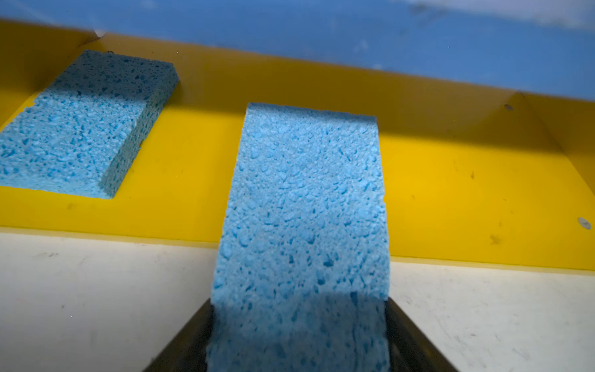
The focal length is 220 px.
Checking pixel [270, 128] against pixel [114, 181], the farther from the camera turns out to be pixel [114, 181].
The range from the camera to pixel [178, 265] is 14 cm.
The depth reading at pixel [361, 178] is 11 cm.
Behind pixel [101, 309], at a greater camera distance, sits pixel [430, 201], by 5 cm.
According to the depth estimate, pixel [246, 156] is 11 cm from the camera.
